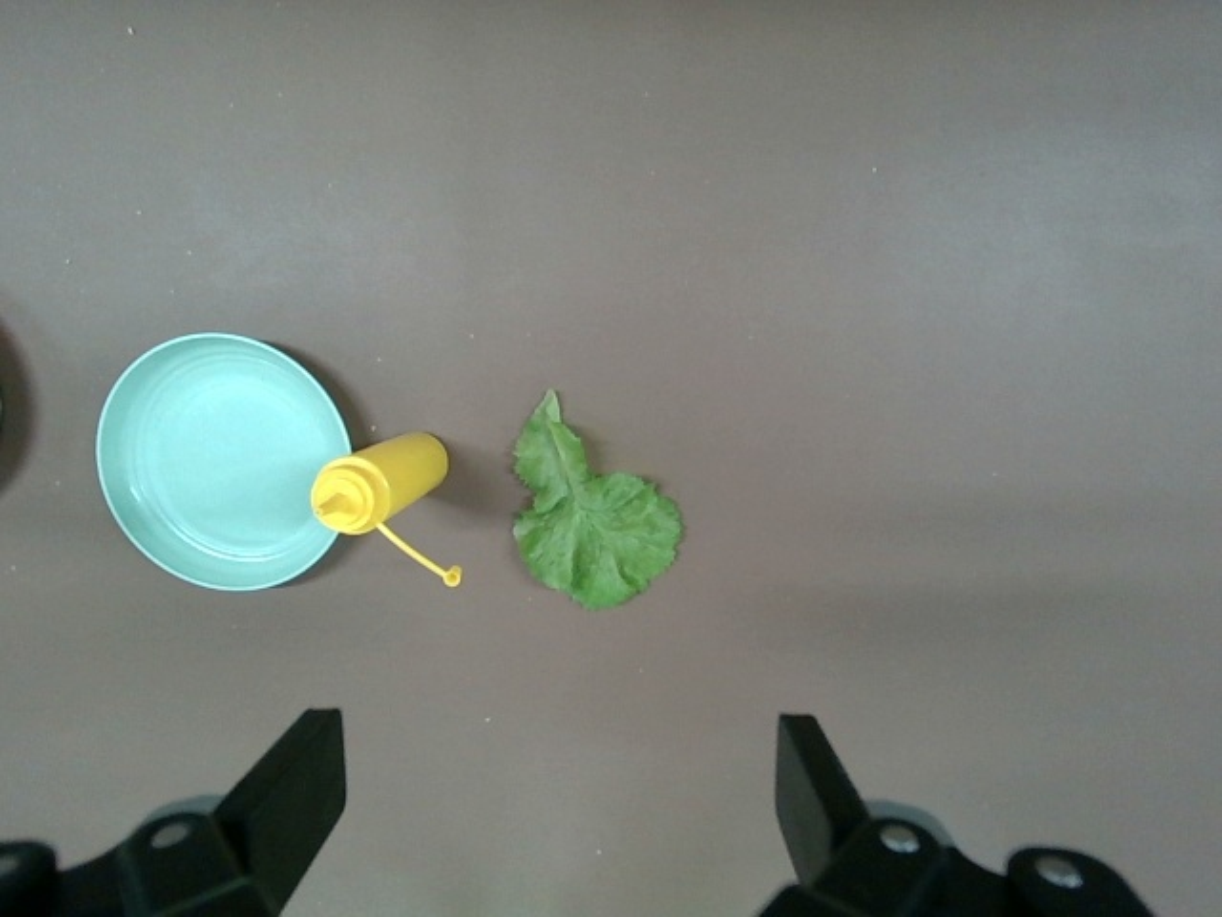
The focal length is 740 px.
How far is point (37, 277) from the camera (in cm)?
56.4
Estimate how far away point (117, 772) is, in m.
0.633
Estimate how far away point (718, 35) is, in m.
0.516
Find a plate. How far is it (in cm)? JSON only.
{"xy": [218, 430], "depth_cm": 57.3}
